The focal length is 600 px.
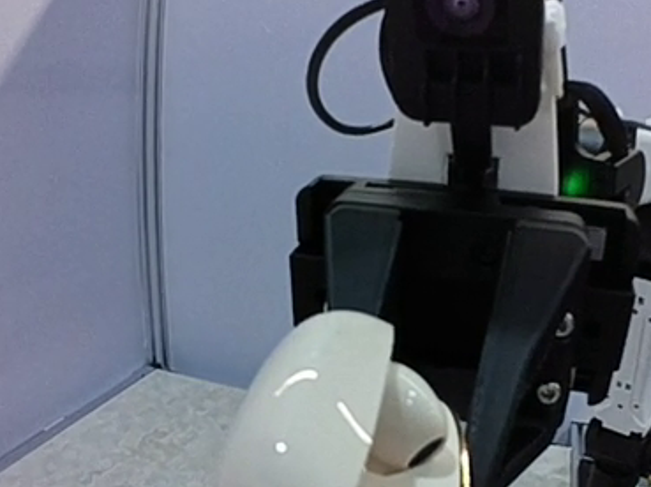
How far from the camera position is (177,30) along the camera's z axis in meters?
0.951

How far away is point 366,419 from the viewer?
7.2 cm

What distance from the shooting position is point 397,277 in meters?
0.151

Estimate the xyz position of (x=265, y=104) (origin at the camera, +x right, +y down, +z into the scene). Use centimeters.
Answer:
(-9.5, -21.6, 92.1)

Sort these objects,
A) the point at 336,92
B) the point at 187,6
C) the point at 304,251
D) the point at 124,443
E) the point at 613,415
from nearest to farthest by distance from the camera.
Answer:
the point at 304,251 → the point at 613,415 → the point at 124,443 → the point at 336,92 → the point at 187,6

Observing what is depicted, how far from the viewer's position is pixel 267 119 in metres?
0.924

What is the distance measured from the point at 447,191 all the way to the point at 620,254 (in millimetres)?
53

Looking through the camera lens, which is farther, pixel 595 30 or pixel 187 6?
pixel 187 6

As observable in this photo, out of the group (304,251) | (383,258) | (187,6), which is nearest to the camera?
(383,258)

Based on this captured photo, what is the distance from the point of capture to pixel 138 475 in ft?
2.324

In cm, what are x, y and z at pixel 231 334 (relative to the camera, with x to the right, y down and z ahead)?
(-16.3, 15.7, 102.9)

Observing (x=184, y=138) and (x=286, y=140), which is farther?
(x=184, y=138)

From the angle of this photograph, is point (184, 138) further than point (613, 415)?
Yes

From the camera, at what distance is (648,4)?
0.686 meters

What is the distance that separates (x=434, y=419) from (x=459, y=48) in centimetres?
8.1

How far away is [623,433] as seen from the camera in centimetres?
56.2

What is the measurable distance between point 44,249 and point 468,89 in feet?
2.629

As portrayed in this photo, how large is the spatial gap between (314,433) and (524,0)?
9.6cm

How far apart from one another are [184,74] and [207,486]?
25.37 inches

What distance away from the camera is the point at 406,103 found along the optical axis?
5.50 inches

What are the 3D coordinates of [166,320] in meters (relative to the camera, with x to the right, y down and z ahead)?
(-0.293, 0.139, 1.077)

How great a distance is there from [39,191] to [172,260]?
31.0 cm

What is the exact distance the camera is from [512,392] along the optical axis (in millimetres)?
115
